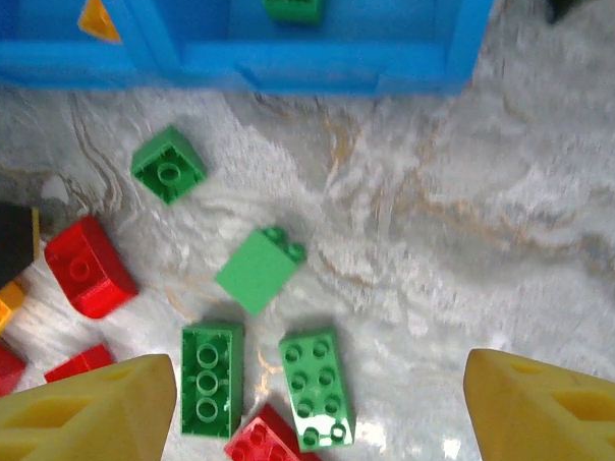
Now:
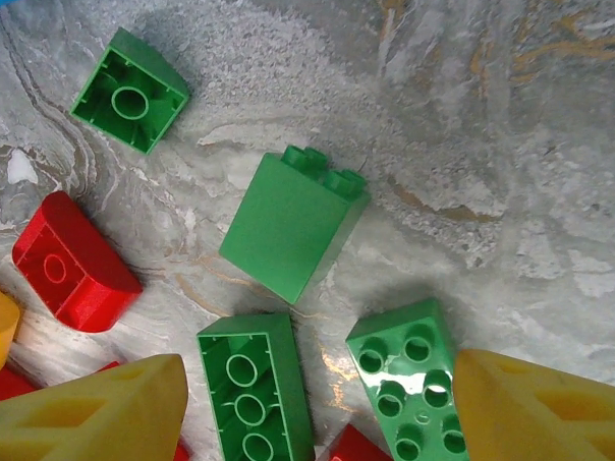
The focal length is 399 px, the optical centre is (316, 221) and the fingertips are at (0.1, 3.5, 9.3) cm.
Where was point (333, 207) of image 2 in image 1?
[288, 265]
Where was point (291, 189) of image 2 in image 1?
[265, 251]
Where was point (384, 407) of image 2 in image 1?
[294, 385]
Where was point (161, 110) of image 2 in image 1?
[183, 179]
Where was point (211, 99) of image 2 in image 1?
[218, 179]
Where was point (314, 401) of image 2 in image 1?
[246, 385]
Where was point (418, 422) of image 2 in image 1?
[312, 396]
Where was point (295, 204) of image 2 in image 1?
[266, 260]
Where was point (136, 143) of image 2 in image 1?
[163, 197]
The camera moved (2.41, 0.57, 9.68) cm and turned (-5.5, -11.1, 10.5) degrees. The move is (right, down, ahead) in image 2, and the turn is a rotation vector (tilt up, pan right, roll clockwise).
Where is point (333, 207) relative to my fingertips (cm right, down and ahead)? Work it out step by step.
Same point in image 1: (288, 265)
Lens distortion: small
Corrected for the turn = (288, 265) rotated by (5.5, 11.1, -10.5) degrees = (370, 224)
Disparity in x = 370 − 333 = 37 px
Pixels from centre = 370 − 316 = 54 px
Depth = (focal length × move right − pixels from centre × move ahead) / disparity = (399 × 2.41 − 54 × 9.68) / 37 = (961.59 − 522.72) / 37 = 438.87 / 37 = 11.9 cm
Right of the camera = (x − centre x) × depth / focal length = (333 − 316) × 11.9 / 399 = 0.5 cm
Down from the camera = (y − centre y) × depth / focal length = (207 − 221) × 11.9 / 399 = -0.4 cm
Offset = (right, down, depth) − fingertips = (0.5, -0.4, 11.9) − (0.1, 3.5, 9.3) = (0.4, -3.9, 2.6) cm
Between the fingers? no
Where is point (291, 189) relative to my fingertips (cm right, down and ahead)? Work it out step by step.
Same point in image 1: (265, 251)
Lens distortion: small
Corrected for the turn = (265, 251) rotated by (5.5, 11.1, -10.5) degrees = (345, 214)
Disparity in x = 345 − 291 = 54 px
Pixels from centre = 345 − 316 = 29 px
Depth = (focal length × move right − pixels from centre × move ahead) / disparity = (399 × 2.41 − 29 × 9.68) / 54 = (961.59 − 280.72) / 54 = 680.87 / 54 = 12.6 cm
Right of the camera = (x − centre x) × depth / focal length = (291 − 316) × 12.6 / 399 = -0.8 cm
Down from the camera = (y − centre y) × depth / focal length = (189 − 221) × 12.6 / 399 = -1.0 cm
Offset = (right, down, depth) − fingertips = (-0.8, -1.0, 12.6) − (0.1, 3.5, 9.3) = (-0.9, -4.5, 3.3) cm
Between the fingers? no
